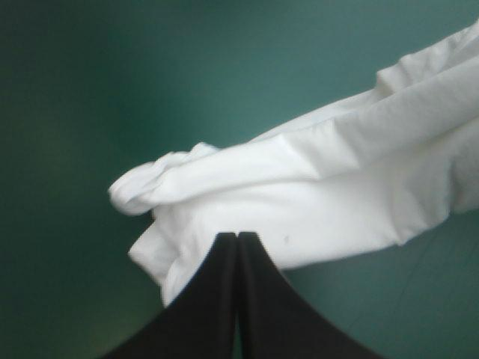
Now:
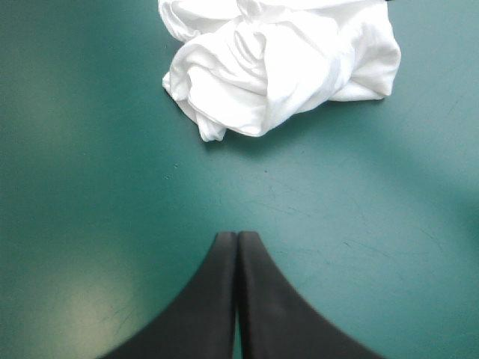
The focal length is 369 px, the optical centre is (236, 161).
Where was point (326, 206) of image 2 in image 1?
out of view
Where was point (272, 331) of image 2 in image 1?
on the gripper
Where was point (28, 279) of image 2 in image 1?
out of view
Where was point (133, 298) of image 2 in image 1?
out of view
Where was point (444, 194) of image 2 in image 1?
out of view
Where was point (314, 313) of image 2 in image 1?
on the gripper
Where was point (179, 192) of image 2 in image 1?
out of view
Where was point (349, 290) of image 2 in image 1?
out of view
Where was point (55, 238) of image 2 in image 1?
out of view
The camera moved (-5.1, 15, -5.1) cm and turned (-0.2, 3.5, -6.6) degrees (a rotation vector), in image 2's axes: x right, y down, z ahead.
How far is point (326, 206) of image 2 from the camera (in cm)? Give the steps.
Same point in image 1: out of view, so can't triangulate
Estimated depth ≈ 34.9 cm
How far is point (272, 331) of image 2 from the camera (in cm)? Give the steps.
Same point in image 1: it moves with the camera, so can't triangulate
Estimated depth ≈ 6.6 cm
